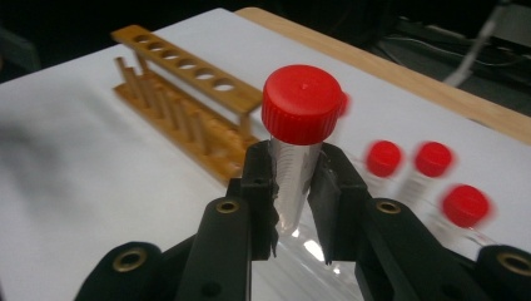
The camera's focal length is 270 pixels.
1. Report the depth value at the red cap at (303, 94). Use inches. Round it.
2
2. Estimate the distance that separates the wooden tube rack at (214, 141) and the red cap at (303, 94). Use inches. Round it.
11
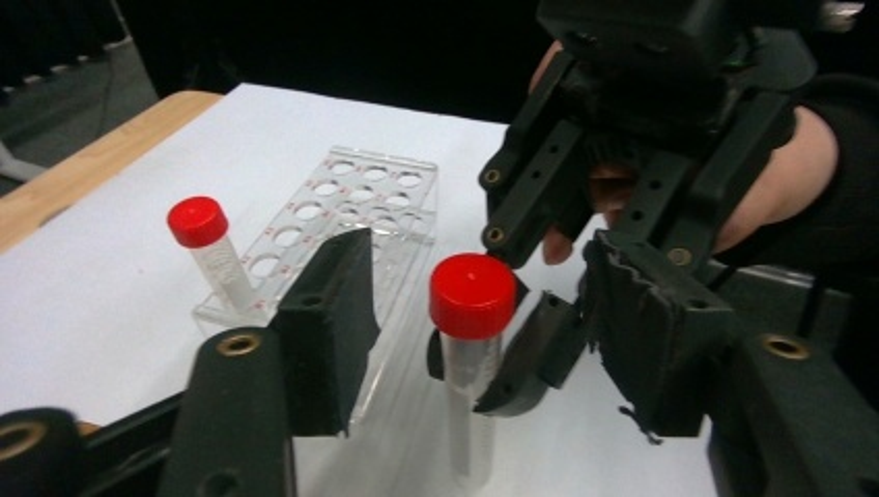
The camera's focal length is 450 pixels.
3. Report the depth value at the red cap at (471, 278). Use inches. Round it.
4
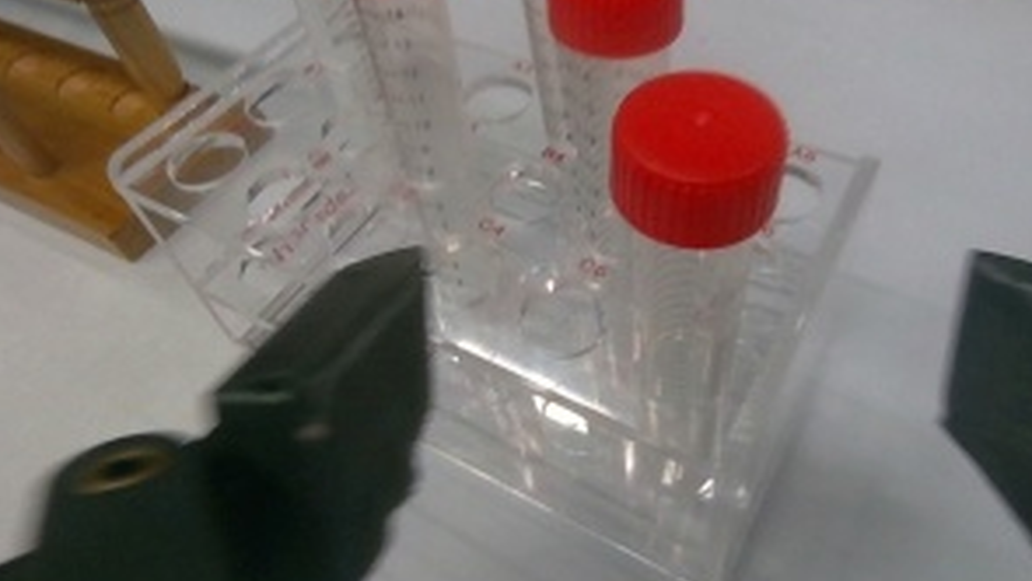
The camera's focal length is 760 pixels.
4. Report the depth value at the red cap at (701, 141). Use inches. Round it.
3
